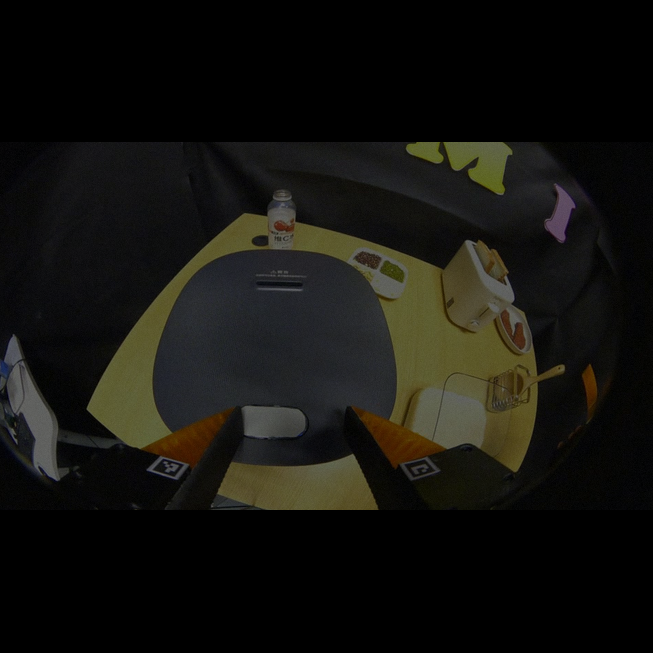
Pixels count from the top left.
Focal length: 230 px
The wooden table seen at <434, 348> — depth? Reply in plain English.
It's 41.4 cm away.
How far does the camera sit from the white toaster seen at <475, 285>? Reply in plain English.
The camera is 37.5 cm from the white toaster seen at <475, 285>.
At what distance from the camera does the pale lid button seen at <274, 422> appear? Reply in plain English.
Its depth is about 13.2 cm.
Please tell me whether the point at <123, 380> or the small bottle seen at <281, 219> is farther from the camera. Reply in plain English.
It would be the small bottle seen at <281, 219>.
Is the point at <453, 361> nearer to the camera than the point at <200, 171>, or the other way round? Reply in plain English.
I'd say the point at <453, 361>.
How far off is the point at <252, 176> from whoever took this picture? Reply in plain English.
About 51.0 cm from the camera.
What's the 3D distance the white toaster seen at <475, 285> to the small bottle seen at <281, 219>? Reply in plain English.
Around 42.3 cm.
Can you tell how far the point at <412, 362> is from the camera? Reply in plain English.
It's roughly 38.5 cm from the lens.
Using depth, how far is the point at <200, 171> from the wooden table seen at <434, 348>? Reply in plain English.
I'd say 91.7 cm.
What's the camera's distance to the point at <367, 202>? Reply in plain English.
The point at <367, 202> sits about 56.0 cm away.
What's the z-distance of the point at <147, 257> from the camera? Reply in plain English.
About 56.1 cm.
